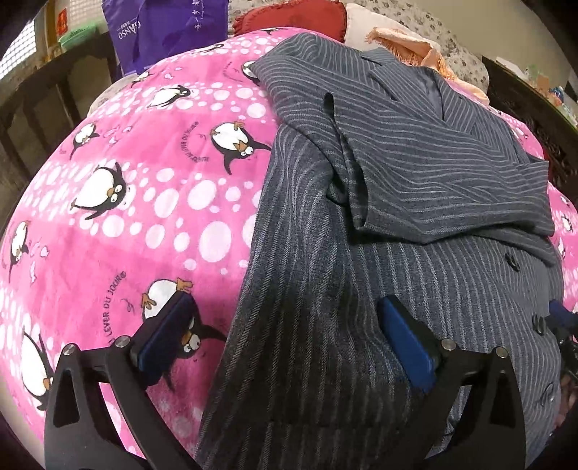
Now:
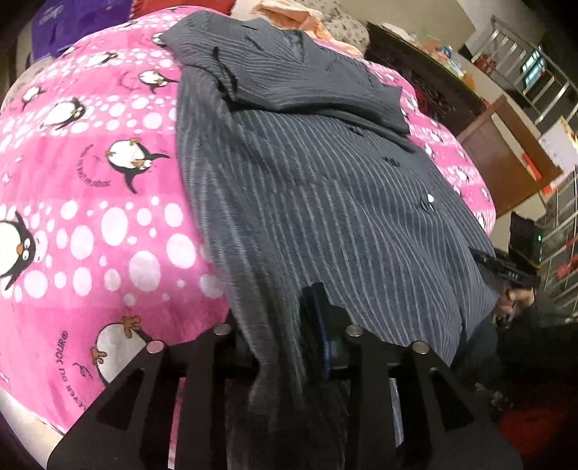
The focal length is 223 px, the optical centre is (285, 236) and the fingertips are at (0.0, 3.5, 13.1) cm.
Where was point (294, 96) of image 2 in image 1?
[453, 207]
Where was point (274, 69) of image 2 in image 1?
[417, 139]
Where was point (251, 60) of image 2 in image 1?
[384, 121]
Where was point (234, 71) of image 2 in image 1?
[359, 149]
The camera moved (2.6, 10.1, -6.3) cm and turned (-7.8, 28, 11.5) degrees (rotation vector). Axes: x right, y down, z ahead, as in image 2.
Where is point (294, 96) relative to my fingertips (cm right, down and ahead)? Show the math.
Same point in image 1: (453, 207)
Lens distortion: too large to triangulate
Estimated depth ~ 20.4 cm
Right of the camera ~ 0.9 cm
Down from the camera ~ -15.0 cm
Offset = (right, down, depth) - fingertips = (0.9, -15.0, 20.4) - (0.0, 3.5, 13.1) = (0.9, -18.5, 7.3) cm
Between the fingers? no
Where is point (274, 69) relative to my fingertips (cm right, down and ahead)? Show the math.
Same point in image 1: (417, 139)
Lens distortion: too large to triangulate
Estimated depth ~ 22.6 cm
Right of the camera ~ -1.5 cm
Down from the camera ~ -21.4 cm
Offset = (right, down, depth) - fingertips = (-1.5, -21.4, 22.6) - (0.0, 3.5, 13.1) = (-1.5, -24.9, 9.5) cm
Between the fingers? no
